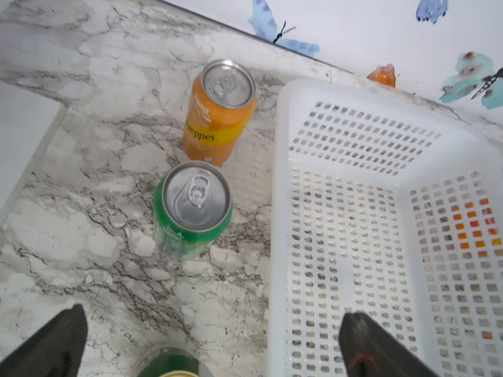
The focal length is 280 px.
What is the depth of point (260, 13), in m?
0.444
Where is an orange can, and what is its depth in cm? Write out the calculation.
Position in the image: (223, 100)
Opposite edges: (189, 104), (249, 119)
Size in the image = √((249 - 189)² + (119 - 104)²) = 62 px
Actual size ≈ 5.9 cm
Distance from the camera = focal length · actual size / size in the image = 280 · 5.9 / 62 = 26.6 cm
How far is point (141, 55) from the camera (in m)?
0.398
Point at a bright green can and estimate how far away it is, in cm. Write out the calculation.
Position in the image: (193, 201)
Opposite edges: (154, 210), (231, 210)
Size in the image = 231 - 154 = 77 px
Actual size ≈ 5.9 cm
Distance from the camera = focal length · actual size / size in the image = 280 · 5.9 / 77 = 21.5 cm
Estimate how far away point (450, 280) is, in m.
0.313
